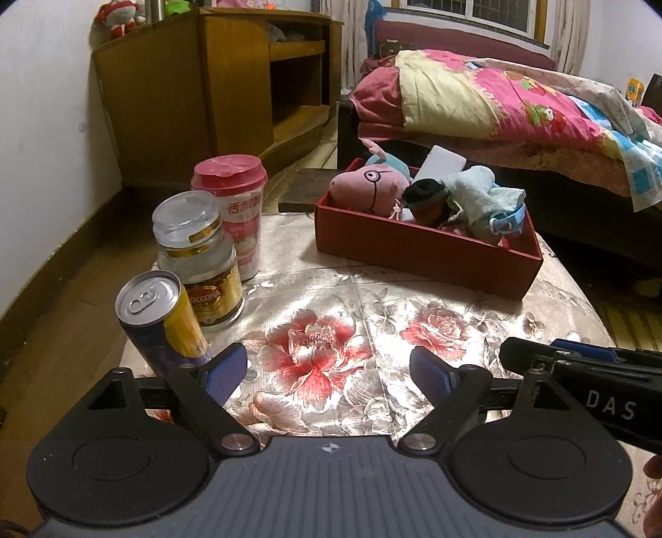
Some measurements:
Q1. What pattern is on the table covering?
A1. large red and silvery flowers

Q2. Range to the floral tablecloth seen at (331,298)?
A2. 34.8 centimeters.

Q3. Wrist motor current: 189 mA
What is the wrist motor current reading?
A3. 189 mA

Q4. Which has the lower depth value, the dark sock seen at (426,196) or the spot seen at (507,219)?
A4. The spot seen at (507,219).

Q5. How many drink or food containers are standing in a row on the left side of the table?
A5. There are three containers.

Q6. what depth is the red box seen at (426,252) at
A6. 35.1 centimeters.

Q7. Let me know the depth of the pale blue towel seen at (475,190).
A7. 32.1 centimeters.

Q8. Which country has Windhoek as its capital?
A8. Windhoek is the capital of Namibia.

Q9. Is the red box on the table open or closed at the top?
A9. open

